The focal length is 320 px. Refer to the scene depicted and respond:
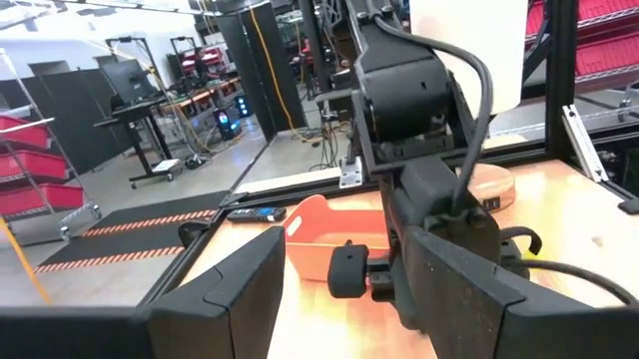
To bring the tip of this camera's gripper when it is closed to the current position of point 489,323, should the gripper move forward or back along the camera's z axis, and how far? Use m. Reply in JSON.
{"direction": "back", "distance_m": 0.046}

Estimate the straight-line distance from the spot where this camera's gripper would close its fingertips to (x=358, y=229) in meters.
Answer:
0.452

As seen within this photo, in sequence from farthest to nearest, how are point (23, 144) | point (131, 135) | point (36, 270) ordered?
point (131, 135)
point (23, 144)
point (36, 270)

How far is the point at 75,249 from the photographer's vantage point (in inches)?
110.89

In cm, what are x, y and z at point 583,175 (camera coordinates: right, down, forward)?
(45.4, -1.4, 55.6)

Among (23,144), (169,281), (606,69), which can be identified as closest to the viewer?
(169,281)

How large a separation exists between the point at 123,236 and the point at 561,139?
3.188 m

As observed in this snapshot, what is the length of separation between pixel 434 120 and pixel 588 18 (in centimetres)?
264.2

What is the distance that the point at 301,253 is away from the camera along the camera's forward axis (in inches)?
17.69

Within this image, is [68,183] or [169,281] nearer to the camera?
[169,281]

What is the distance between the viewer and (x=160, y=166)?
4.234 m

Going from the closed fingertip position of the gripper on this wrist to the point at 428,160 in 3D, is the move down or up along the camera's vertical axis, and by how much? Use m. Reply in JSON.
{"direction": "up", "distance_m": 0.035}

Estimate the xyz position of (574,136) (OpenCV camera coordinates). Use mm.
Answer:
(453, -84, 574)

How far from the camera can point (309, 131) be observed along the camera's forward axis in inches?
175.20

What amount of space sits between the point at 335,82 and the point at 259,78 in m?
3.004

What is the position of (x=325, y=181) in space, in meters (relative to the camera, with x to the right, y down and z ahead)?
(0.009, -0.002, 0.757)

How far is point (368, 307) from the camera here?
0.405m

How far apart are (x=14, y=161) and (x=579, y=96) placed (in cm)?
513.0

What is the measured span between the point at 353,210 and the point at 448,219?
0.362 metres

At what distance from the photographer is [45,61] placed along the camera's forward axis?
3815 millimetres

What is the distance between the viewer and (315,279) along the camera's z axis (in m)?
0.468

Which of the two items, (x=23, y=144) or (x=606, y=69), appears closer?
(x=606, y=69)

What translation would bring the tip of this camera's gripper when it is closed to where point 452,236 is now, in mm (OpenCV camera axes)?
(68, 13, 82)

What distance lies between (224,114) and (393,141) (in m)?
5.163

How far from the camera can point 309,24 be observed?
1032 mm

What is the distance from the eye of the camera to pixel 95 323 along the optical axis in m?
0.034

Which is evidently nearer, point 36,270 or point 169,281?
point 169,281
